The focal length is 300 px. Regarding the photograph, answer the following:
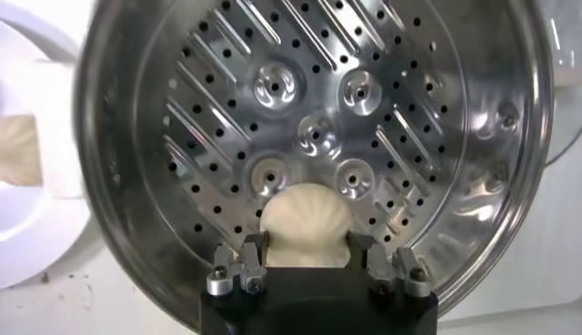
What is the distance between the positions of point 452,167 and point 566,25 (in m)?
0.362

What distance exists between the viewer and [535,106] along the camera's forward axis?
200 mm

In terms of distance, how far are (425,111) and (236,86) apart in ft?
0.524

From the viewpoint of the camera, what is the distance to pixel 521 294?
1.691ft

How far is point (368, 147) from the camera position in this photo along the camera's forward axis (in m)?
0.255

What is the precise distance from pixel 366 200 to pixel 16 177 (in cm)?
38.7

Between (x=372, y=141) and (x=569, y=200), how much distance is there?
0.461 meters

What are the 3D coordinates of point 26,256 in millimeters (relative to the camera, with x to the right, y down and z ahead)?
(-317, 103, 350)

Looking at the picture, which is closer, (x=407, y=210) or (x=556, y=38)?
(x=407, y=210)

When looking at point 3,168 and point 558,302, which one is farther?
point 558,302

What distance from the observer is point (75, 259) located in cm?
36.9

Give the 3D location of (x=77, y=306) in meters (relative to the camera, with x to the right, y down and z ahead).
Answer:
(-0.279, 0.177, 0.380)

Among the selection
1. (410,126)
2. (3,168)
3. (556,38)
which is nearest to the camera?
(410,126)

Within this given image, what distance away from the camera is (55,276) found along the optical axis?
0.369m

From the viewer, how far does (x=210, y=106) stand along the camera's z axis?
22.7cm

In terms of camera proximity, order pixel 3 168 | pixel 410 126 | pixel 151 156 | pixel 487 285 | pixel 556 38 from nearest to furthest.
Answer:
pixel 151 156
pixel 410 126
pixel 3 168
pixel 556 38
pixel 487 285

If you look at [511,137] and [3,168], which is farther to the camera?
[3,168]

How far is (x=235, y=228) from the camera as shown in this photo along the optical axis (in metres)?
0.267

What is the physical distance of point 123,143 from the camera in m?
0.192

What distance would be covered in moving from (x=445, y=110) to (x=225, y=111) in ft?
0.610

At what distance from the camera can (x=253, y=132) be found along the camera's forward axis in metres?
0.237

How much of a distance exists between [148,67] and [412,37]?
0.670 feet

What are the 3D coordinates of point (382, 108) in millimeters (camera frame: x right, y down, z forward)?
(74, -50, 250)
